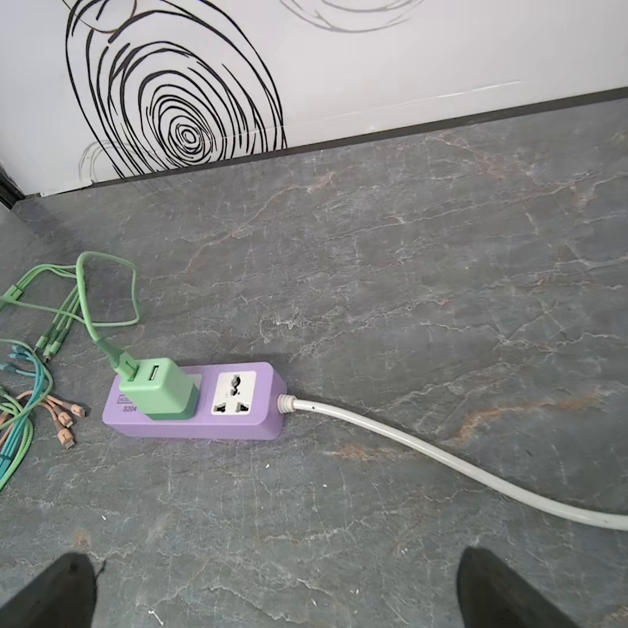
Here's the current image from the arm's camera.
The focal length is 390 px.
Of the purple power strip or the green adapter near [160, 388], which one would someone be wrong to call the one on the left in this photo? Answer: The purple power strip.
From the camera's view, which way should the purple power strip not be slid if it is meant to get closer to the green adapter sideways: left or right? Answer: Right.
